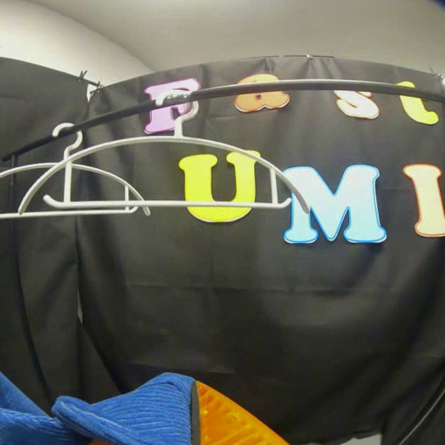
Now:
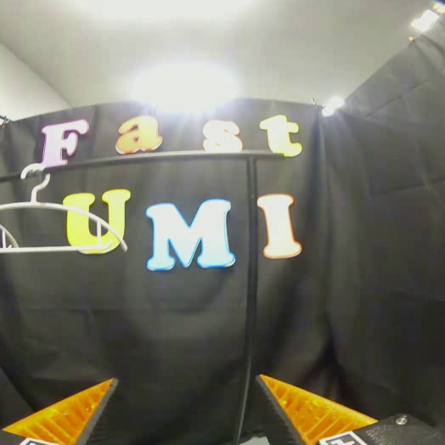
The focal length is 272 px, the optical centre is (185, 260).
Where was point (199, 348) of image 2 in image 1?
[336, 340]
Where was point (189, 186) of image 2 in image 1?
[328, 150]
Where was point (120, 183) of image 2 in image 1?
[246, 143]
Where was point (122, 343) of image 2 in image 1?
[249, 330]
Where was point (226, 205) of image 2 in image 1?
[373, 171]
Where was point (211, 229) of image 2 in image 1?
[359, 199]
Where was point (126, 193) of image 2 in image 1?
[254, 154]
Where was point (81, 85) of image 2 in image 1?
[178, 53]
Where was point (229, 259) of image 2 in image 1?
[380, 234]
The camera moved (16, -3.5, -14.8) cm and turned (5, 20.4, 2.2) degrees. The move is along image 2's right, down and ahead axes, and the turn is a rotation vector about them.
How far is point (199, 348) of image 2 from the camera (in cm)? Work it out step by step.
In image 1: (336, 340)
Lens distortion: too large to triangulate
Estimated depth: about 99.5 cm
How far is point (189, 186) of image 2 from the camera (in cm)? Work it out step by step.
In image 1: (328, 150)
Lens distortion: too large to triangulate
Estimated depth: about 108.5 cm
